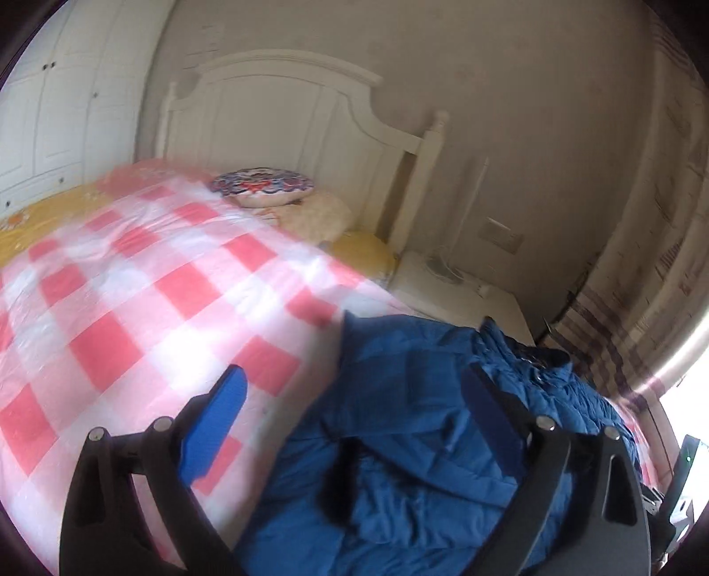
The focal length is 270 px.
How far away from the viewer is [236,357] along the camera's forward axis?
0.804ft

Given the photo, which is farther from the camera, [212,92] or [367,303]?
[212,92]

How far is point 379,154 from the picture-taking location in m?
0.915

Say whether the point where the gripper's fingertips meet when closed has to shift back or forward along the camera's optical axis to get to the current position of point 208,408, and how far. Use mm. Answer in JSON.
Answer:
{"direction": "back", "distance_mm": 53}

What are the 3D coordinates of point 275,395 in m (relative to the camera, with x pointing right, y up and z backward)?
(-0.070, -0.093, -0.227)

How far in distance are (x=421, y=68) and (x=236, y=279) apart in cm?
101.4

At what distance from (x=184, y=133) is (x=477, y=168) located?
1.448 metres

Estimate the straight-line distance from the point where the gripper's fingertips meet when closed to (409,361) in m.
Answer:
0.128

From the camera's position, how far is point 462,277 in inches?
38.55

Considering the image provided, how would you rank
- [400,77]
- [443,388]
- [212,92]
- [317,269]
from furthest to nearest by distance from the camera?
1. [212,92]
2. [400,77]
3. [317,269]
4. [443,388]

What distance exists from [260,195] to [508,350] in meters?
0.730

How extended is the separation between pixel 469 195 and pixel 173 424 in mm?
1014

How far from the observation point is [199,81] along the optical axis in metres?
0.922

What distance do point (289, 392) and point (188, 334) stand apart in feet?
0.355

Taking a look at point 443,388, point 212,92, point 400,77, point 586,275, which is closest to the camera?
point 443,388

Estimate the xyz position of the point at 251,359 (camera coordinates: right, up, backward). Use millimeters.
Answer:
(-100, -66, -249)

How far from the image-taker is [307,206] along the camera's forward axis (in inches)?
33.65

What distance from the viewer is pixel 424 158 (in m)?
0.861

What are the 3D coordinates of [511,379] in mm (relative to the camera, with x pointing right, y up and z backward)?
(184, -103, -271)

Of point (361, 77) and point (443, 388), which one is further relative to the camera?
point (361, 77)

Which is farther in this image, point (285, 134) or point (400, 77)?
point (285, 134)

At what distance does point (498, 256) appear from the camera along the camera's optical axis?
0.980 meters

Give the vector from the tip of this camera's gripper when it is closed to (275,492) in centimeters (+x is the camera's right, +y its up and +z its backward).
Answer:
(-5.2, -9.9, -1.0)

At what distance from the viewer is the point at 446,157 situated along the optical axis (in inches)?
34.47

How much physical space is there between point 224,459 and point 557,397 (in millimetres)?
402

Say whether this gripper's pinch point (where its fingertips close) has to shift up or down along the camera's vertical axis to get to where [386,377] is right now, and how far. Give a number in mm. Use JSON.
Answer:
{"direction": "down", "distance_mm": 37}

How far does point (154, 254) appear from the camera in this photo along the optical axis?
242 millimetres
